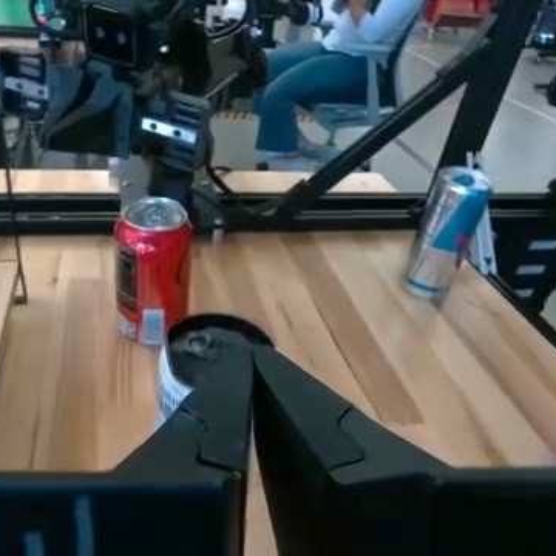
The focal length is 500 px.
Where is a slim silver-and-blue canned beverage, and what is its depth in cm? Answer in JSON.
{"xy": [456, 206], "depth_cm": 47.8}
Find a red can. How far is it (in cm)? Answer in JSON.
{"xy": [153, 233], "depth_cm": 39.1}
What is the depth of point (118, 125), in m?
0.391
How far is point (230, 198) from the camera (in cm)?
64.9
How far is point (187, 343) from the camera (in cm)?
23.9
